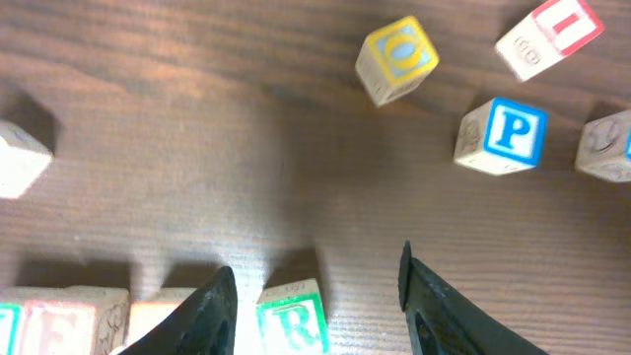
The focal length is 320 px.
### In a horizontally flipped copy of this photo, which side would the plain-faced cube at (290, 311) be on compared with the plain cube at (603, 157), right or left? Format: JSON
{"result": "right"}

### Which way does the plain-faced cube at (290, 311) slide in the picture if it's pulled toward the plain cube at (603, 157), right or left? Format: JSON
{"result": "right"}

